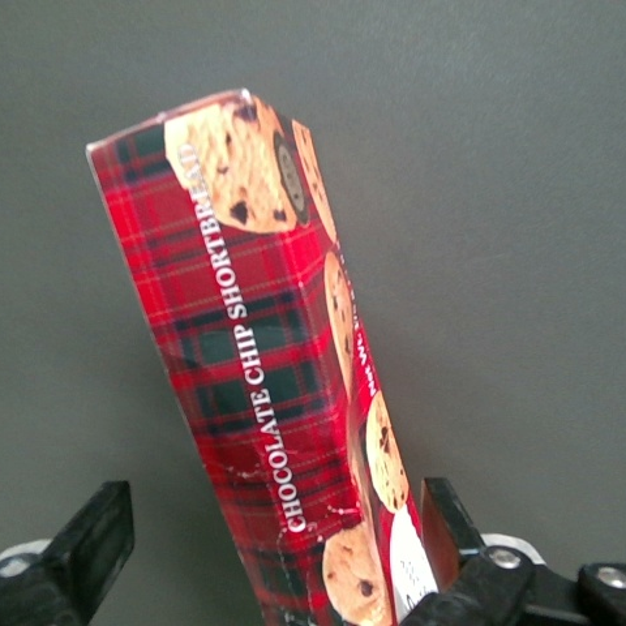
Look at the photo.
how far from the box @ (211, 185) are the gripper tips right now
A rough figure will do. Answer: 0.10 metres
